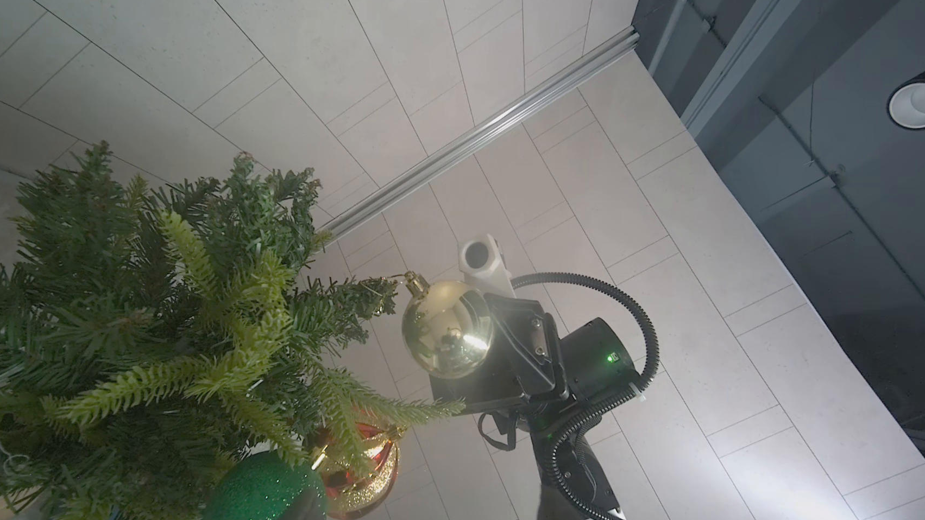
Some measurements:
How far from the tips of my gripper is the green bauble seen at x=263, y=485? ~4.0 inches
